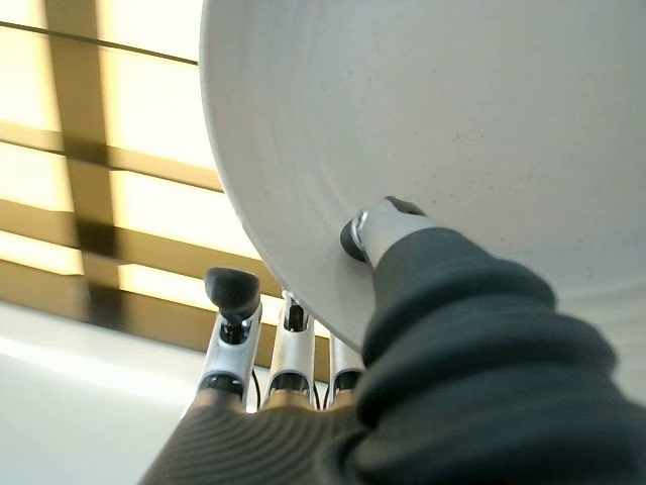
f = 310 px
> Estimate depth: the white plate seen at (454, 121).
14.1 centimetres, roughly.
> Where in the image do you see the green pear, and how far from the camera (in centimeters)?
This image doesn't seem to have a green pear in it.
